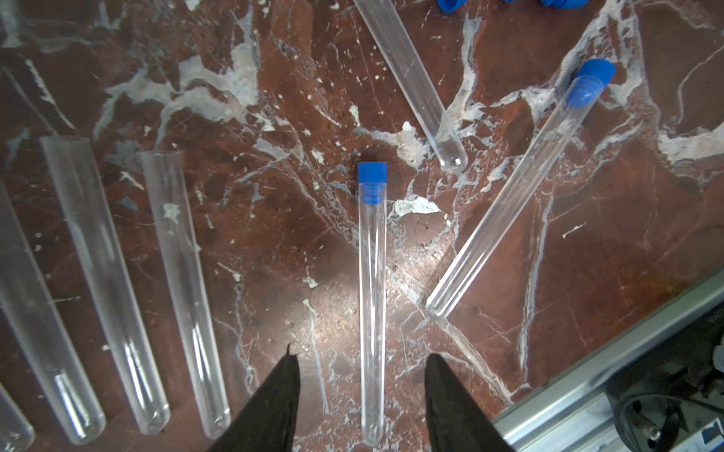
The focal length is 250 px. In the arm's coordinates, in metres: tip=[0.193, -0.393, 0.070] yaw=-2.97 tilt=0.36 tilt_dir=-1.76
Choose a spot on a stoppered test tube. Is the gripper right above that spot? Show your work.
Stoppered test tube: at (370, 274)
Where the gripper would land: (348, 301)
Gap right in the picture ≈ 0.014 m
Gap up in the picture ≈ 0.015 m
Picture right, in the arm's axes = (cos(yaw), sin(yaw)) = (cos(-2.97), sin(-2.97)) = (-0.985, -0.171)
Picture up, in the arm's axes = (-sin(yaw), cos(yaw)) = (0.171, -0.985)
Move = gap right * picture right + gap up * picture up = 0.014 * (-0.985, -0.171) + 0.015 * (0.171, -0.985) = (-0.011, -0.017) m
Target = tip + move = (0.193, -0.393) + (-0.011, -0.017) = (0.182, -0.410) m
Length of the move = sqrt((-0.011)^2 + (-0.017)^2) = 0.02025 m
Lined up (within 0.02 m)? 0.02025 >= 0.02, so no
